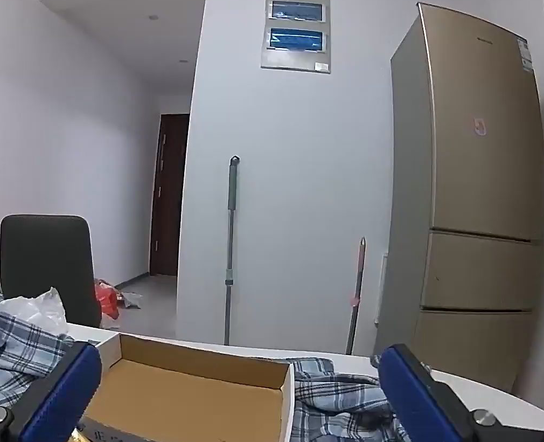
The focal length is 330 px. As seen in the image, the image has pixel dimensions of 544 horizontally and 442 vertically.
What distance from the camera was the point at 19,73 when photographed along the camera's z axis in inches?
60.75

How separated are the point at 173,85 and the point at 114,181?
1557 mm

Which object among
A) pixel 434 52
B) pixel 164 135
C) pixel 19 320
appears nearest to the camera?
pixel 19 320

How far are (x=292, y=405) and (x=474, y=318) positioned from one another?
95.4 centimetres

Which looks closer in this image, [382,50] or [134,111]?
[382,50]

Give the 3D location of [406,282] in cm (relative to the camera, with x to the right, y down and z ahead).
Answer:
(50.1, 21.6, 113.5)

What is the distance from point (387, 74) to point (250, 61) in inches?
26.10

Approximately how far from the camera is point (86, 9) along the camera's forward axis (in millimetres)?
1826

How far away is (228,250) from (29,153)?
1.610 metres

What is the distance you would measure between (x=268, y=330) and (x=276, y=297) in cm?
15.8

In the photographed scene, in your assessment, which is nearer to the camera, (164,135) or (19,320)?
(19,320)

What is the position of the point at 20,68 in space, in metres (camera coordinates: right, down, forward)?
(-1.603, -1.067, 1.543)

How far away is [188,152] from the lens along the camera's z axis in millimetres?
1485

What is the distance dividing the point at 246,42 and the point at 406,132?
863mm

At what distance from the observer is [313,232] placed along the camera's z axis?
146.4 centimetres

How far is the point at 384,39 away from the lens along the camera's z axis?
1.435 metres

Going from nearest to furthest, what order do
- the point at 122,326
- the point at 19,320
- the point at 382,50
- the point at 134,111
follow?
the point at 19,320 → the point at 382,50 → the point at 122,326 → the point at 134,111

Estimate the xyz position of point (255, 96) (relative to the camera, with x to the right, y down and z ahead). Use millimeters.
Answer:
(-69, -582, 1474)

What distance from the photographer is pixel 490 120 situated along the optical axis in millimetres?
929

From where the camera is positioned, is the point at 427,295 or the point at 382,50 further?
the point at 382,50

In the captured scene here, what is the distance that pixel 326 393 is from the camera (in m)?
0.353

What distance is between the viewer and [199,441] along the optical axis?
0.261m

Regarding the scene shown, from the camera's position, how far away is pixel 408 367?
0.286 ft
